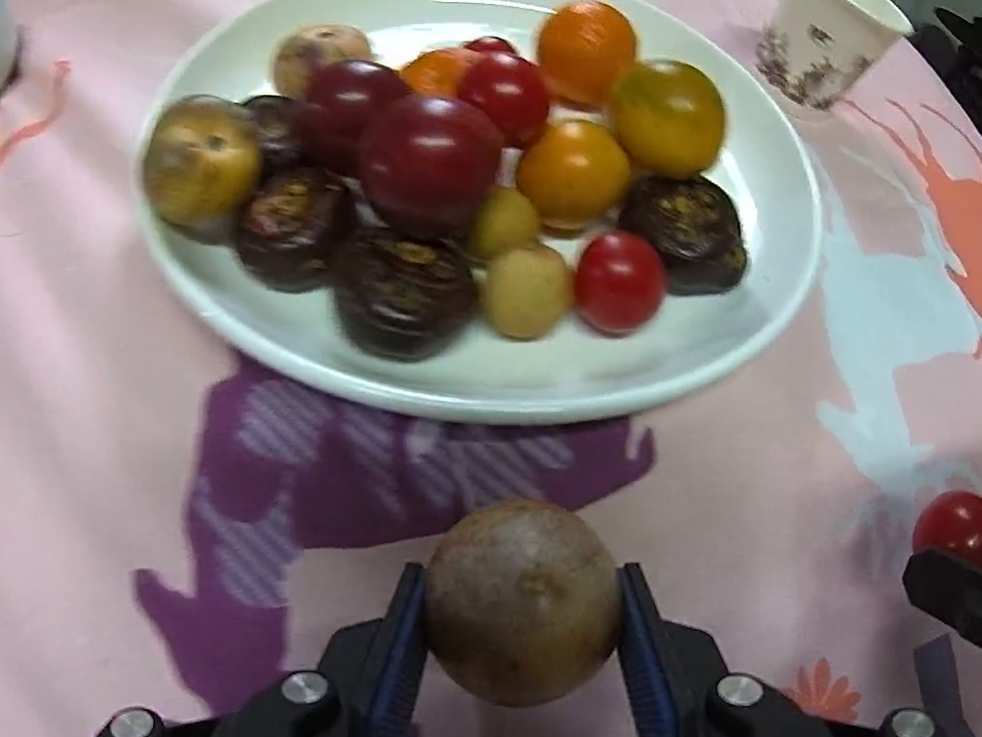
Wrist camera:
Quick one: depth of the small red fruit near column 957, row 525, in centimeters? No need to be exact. approximately 13 cm
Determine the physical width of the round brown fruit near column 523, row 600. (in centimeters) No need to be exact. approximately 4 cm
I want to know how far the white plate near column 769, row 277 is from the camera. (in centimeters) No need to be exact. approximately 19 cm
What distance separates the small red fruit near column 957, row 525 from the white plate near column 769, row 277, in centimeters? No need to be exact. approximately 10 cm
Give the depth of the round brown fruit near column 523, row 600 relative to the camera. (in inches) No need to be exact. approximately 4 in
